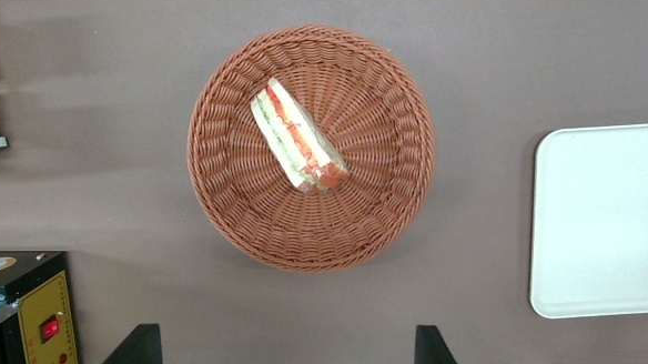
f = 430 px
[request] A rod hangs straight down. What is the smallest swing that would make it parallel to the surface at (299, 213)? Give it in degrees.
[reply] 86
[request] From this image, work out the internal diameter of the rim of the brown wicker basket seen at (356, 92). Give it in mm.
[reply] 274
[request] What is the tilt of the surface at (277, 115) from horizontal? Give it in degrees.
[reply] 48
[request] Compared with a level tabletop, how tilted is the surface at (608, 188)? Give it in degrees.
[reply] 0
